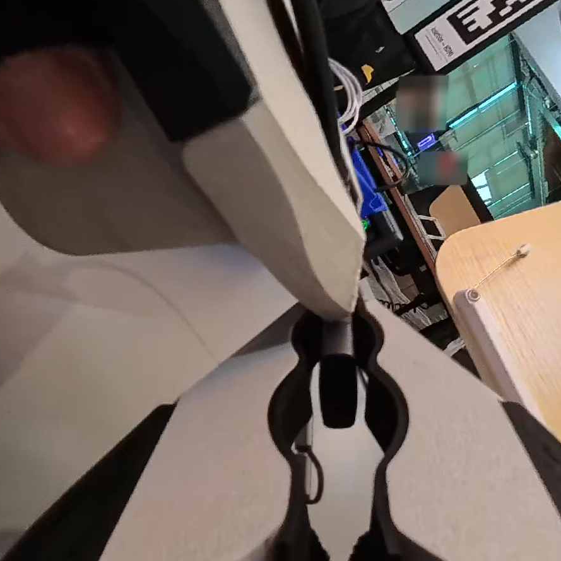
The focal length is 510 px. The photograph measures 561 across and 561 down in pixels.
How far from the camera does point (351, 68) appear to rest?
1.441 metres

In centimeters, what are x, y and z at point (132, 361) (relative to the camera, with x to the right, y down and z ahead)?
(-6.3, 3.9, 22.8)

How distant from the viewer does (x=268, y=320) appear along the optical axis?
0.378 meters

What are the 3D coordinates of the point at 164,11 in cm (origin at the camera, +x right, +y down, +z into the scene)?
(-1.3, -3.0, 6.8)

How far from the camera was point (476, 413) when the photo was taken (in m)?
0.087

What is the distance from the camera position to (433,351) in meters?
0.106

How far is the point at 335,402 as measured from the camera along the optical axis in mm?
120

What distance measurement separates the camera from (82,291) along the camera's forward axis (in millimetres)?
229

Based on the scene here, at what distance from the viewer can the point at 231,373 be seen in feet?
0.342

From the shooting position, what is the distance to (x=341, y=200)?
10.1cm

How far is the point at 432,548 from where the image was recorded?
0.062m

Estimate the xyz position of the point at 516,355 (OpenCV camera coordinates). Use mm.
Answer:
(215, 71, 431)
